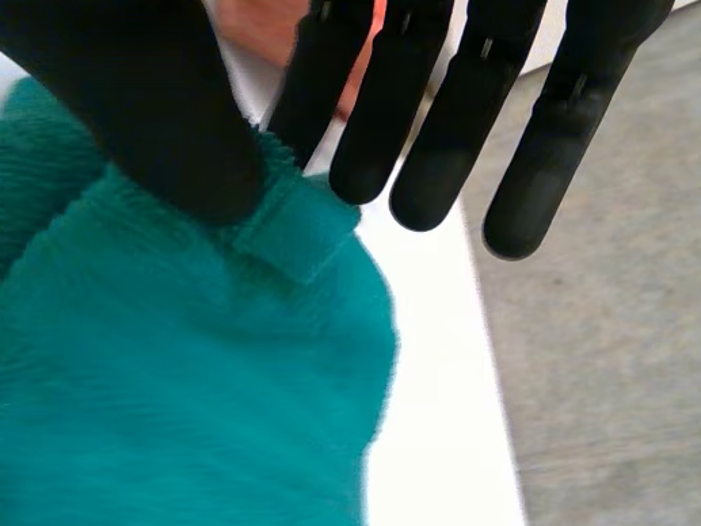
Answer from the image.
Point (452, 311) — depth? Roughly is fine. Tell me briefly. -> Maybe 0.55 m.
Estimate depth: point (679, 302). Roughly is fine. Tell me briefly. -> 0.60 m from the camera.
Kindly provide the distance between point (679, 302) and point (646, 370). Roughly is fine. Answer in a sentence. -> They're about 0.09 m apart.
